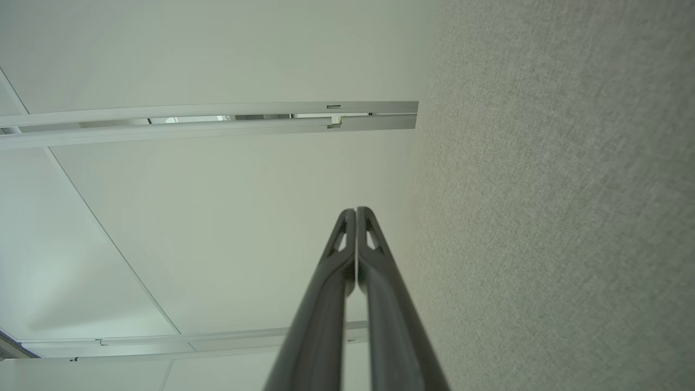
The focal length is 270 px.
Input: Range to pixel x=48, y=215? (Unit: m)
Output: 0.799 m.
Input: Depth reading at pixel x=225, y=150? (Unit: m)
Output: 0.741 m.
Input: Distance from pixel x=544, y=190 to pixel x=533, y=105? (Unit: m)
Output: 0.053 m.
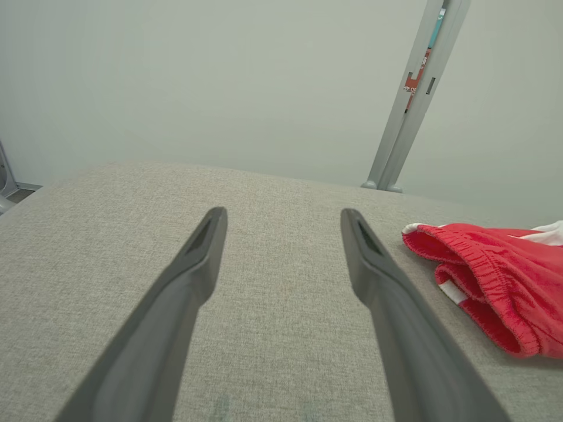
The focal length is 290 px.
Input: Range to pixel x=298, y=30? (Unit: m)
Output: 0.556 m.
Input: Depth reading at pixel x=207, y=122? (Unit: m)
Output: 0.670 m.
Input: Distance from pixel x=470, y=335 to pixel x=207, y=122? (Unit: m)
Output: 0.630 m.
